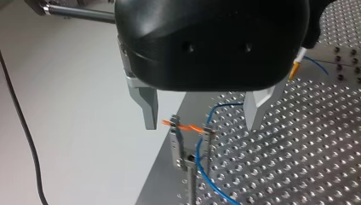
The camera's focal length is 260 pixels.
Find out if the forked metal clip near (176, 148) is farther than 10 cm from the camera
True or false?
True.

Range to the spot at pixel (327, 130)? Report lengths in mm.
It's 386 mm away.

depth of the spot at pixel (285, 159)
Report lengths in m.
I'd estimate 0.353 m.

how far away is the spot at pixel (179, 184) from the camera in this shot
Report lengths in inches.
13.2 in, roughly.

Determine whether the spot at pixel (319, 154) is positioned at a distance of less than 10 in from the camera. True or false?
False.

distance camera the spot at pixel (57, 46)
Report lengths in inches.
68.7 in, roughly.

